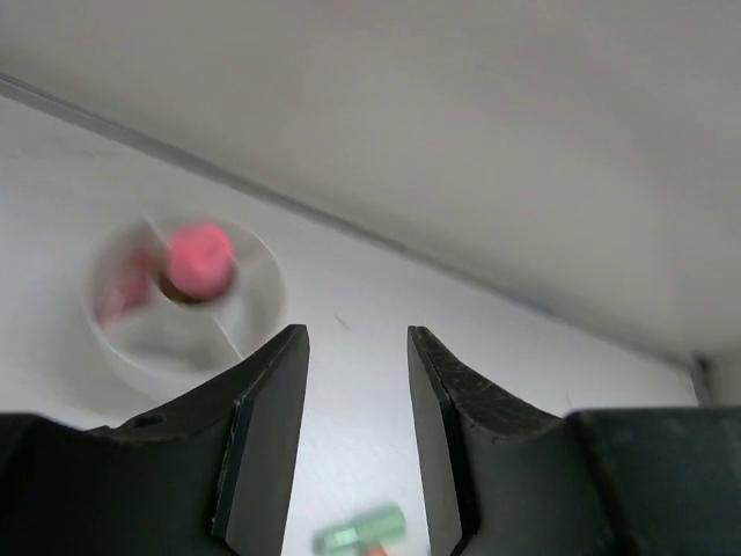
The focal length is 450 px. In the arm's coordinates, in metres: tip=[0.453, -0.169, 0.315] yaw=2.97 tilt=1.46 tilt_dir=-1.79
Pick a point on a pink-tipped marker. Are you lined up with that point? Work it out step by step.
Pink-tipped marker: pixel (199, 263)
Going straight down, the gripper lands at: (221, 476)
Gap right in the image ≈ -0.054 m
Gap up in the image ≈ 0.108 m
Image right, in the arm's axes = (cos(yaw), sin(yaw)) = (cos(2.97), sin(2.97)) = (-0.985, 0.171)
Image up, in the arm's axes = (-sin(yaw), cos(yaw)) = (-0.171, -0.985)
Move = gap right × image right + gap up × image up = -0.054 × (-0.985, 0.171) + 0.108 × (-0.171, -0.985) = (0.035, -0.116) m
New position = tip + move = (0.453, -0.169) + (0.035, -0.116) = (0.488, -0.285) m
Length of the move = √(0.035² + (-0.116)²) = 0.121 m
Lined up (within 0.02 m)? 0.121 ≥ 0.02, so no
